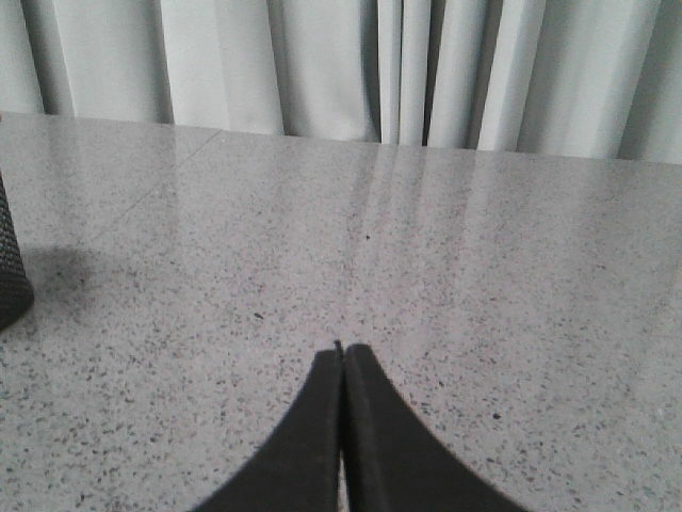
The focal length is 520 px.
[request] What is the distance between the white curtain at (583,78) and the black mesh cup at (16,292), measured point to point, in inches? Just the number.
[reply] 21.8
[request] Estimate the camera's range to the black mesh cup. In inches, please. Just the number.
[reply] 10.4
